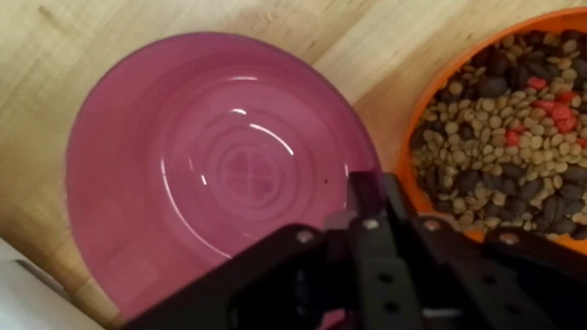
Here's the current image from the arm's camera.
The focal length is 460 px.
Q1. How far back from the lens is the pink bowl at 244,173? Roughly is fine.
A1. The camera is 22 cm from the pink bowl at 244,173.

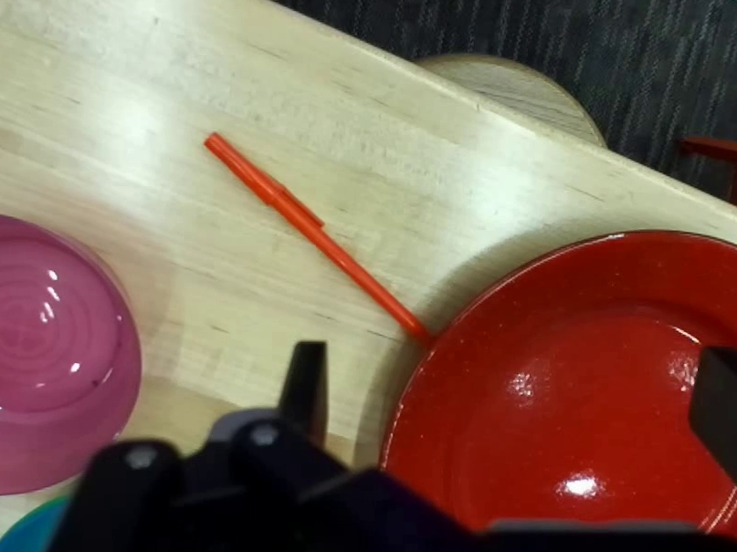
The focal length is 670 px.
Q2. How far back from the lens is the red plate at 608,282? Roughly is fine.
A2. The camera is 32 cm from the red plate at 608,282.

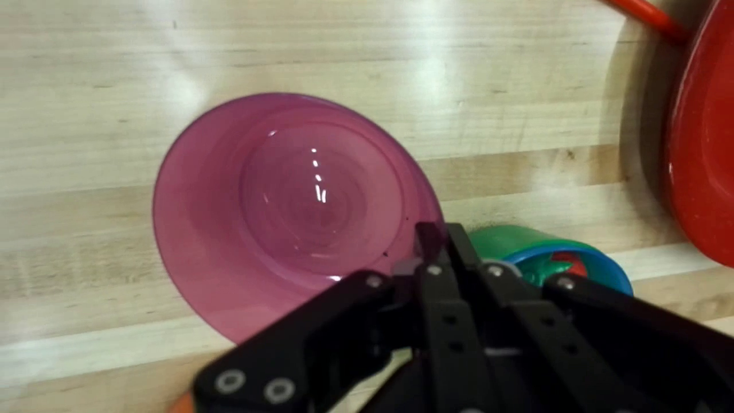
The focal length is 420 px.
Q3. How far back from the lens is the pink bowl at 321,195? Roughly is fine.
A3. The camera is 20 cm from the pink bowl at 321,195.

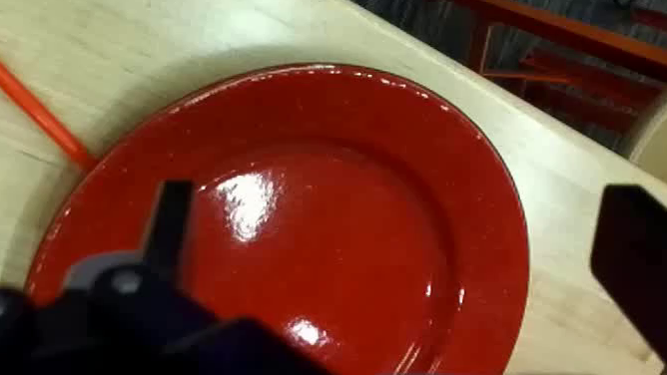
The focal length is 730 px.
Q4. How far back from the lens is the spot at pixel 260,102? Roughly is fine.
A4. The camera is 31 cm from the spot at pixel 260,102.

